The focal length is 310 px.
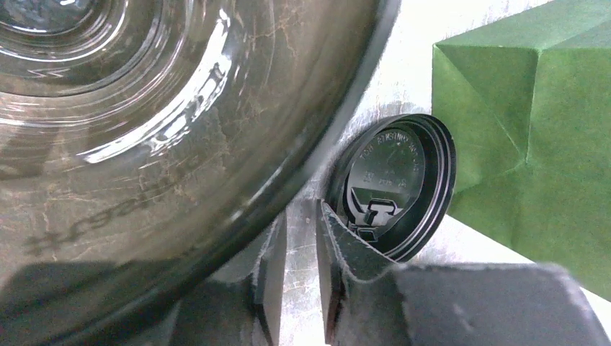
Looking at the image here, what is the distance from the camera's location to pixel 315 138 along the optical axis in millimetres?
149

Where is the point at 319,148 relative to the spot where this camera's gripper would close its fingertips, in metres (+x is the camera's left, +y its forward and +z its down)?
(-0.009, 0.003, -0.029)

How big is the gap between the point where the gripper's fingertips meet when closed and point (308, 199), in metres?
0.01

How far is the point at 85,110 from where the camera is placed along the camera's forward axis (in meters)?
0.10

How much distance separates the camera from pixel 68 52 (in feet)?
0.30

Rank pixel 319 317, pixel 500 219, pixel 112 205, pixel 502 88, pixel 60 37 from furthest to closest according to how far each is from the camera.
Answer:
pixel 319 317, pixel 500 219, pixel 502 88, pixel 112 205, pixel 60 37

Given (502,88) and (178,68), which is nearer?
(178,68)

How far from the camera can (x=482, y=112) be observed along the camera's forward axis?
0.16 meters

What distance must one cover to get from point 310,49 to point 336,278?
99 mm

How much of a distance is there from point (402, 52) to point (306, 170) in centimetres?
7.7

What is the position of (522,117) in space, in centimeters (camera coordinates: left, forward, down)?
(-10.0, 14.1, -2.6)

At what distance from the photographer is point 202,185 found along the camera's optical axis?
12.9cm

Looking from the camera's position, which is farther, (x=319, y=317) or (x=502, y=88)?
(x=319, y=317)

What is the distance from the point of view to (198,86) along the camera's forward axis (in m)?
0.11

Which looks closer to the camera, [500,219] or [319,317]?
[500,219]

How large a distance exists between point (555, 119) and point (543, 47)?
0.03 m

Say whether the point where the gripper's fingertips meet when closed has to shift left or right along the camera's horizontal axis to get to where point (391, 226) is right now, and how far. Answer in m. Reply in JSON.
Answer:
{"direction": "right", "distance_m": 0.056}

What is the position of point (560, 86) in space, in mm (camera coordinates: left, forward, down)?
(-103, 123, -35)

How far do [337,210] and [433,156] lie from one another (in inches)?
2.77

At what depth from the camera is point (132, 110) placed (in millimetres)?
106

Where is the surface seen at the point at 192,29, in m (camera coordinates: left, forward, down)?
(0.039, 0.106, -0.050)

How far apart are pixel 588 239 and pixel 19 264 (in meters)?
0.23

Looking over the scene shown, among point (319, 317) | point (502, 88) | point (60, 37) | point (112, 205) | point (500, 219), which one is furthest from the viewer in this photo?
point (319, 317)

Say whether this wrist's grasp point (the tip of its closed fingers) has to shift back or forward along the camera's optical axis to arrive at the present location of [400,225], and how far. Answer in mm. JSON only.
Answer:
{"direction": "forward", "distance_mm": 44}

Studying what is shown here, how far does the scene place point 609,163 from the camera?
11.9cm

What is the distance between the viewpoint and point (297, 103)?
0.14m

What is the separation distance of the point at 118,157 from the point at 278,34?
7.5cm
